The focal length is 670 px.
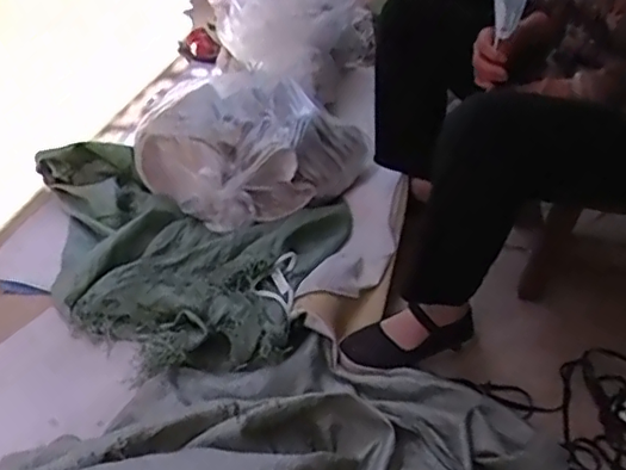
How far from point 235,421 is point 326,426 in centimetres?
12.7

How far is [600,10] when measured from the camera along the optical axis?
3.321ft

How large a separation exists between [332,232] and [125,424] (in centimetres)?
60.6

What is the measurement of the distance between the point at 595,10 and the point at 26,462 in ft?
3.359

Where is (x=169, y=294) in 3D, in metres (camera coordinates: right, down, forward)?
(-0.233, 0.096, 1.084)

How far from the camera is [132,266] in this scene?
119.1 centimetres

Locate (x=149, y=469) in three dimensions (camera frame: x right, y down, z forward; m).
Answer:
(-0.182, 0.260, 0.738)

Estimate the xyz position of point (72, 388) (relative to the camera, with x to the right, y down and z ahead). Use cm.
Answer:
(-36.3, 23.1, 99.9)

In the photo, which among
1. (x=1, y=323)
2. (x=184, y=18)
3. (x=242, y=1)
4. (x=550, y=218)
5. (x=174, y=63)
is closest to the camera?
(x=1, y=323)

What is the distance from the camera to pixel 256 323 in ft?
3.347

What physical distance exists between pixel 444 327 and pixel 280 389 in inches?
11.48

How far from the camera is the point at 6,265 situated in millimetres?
1200

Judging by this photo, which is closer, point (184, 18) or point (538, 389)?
point (538, 389)

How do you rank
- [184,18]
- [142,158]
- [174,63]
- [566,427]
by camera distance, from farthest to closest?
[184,18] → [174,63] → [142,158] → [566,427]

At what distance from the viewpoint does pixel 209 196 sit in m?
1.303

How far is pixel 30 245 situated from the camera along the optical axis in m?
1.234

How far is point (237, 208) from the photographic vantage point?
51.57 inches

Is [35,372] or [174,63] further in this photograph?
[174,63]

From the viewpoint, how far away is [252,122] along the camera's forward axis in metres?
1.346

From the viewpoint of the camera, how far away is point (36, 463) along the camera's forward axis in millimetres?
824

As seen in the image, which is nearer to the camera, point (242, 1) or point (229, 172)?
point (229, 172)

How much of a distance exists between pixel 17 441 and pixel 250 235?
1.744 feet

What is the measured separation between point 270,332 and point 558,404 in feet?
1.480
